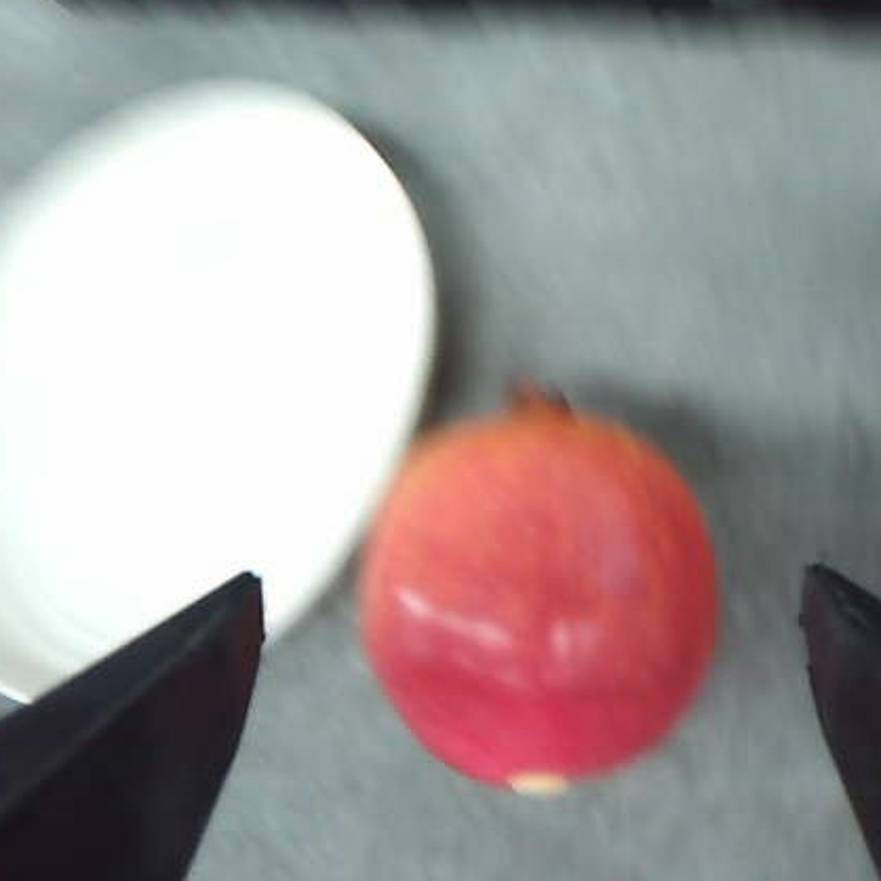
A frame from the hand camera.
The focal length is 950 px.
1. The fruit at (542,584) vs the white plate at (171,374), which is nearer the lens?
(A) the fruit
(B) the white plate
(A)
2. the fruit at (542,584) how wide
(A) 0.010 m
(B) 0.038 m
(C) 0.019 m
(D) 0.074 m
(D)
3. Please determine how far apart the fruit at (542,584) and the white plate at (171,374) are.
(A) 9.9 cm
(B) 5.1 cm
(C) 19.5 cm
(C)
